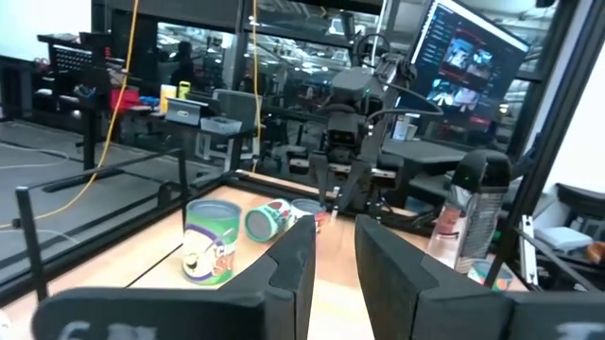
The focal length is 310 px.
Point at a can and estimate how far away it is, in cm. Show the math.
Position in the image: (213, 213)
Edges: (183, 239), (236, 245)
Apparent size = √((236 − 183)² + (245 − 239)²) = 53 px
True size ≈ 6.0 cm
Depth = focal length × true size / apparent size = 310 × 6.0 / 53 = 35.1 cm
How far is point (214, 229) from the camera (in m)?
0.338
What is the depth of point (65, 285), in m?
0.369
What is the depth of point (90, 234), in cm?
46.2
